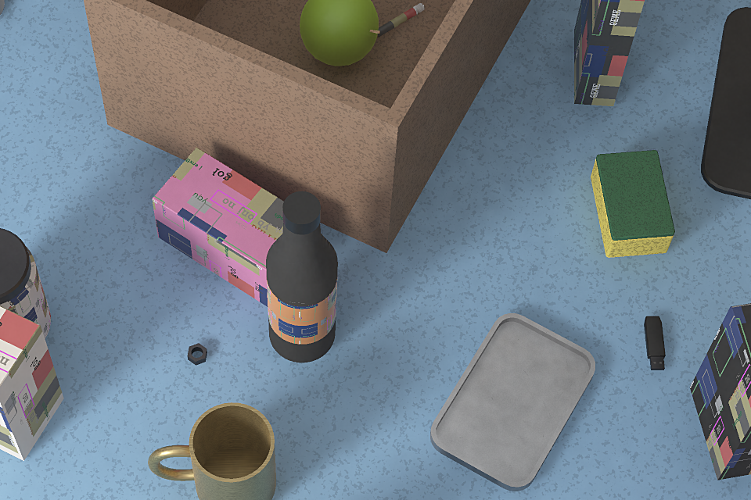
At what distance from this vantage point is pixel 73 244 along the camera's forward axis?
1575 mm

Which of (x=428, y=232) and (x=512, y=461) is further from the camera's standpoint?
(x=428, y=232)

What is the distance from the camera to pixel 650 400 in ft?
4.996

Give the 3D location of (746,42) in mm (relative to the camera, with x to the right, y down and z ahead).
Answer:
(370, -207, 1698)

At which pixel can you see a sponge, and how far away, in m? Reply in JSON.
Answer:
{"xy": [632, 203], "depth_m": 1.571}

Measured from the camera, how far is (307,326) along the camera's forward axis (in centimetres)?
146.2

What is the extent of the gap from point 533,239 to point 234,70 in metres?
0.341

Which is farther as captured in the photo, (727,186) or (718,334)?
(727,186)

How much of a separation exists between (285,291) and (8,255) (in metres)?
0.237

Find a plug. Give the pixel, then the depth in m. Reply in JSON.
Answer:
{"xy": [655, 342], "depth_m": 1.541}

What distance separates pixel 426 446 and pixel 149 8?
1.471 ft

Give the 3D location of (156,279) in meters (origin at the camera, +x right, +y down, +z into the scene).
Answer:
(-0.200, 0.027, 1.562)

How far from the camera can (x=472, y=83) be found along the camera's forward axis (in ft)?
5.309

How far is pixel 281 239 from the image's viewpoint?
1.388 meters

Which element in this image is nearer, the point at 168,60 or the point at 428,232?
the point at 168,60

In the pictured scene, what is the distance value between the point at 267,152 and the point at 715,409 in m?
0.455

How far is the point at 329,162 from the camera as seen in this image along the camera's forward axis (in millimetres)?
1490

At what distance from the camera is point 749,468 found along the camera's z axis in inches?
58.10

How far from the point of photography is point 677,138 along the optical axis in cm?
165.3
